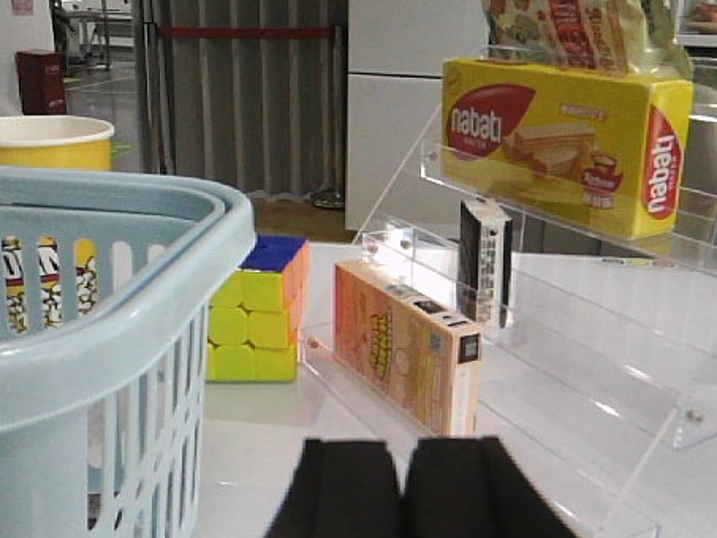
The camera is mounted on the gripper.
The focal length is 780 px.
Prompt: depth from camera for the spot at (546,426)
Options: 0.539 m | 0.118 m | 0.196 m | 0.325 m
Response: 0.539 m

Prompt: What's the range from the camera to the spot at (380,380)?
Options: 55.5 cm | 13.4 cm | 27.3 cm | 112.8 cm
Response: 55.5 cm

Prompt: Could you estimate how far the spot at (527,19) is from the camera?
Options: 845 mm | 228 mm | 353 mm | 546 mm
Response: 546 mm

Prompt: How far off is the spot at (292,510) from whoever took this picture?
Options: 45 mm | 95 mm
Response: 95 mm

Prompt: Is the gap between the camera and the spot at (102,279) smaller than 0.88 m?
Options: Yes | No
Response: Yes

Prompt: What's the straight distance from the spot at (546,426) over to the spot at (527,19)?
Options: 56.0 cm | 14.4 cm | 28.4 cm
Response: 28.4 cm

